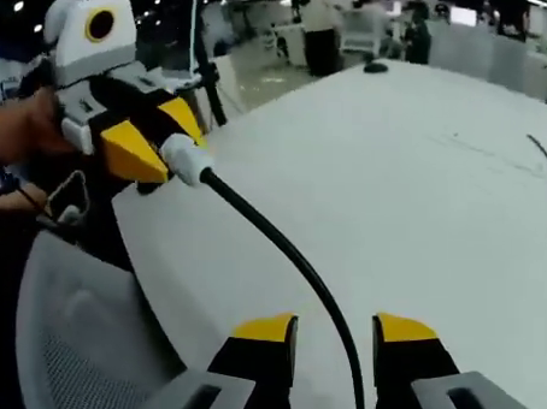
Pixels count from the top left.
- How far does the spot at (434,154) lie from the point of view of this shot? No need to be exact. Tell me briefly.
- 391mm, roughly.
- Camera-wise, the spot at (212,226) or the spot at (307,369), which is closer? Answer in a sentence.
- The spot at (307,369) is closer to the camera.
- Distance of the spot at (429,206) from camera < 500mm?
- yes
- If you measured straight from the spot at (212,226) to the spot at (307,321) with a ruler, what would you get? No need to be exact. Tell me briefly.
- 203mm
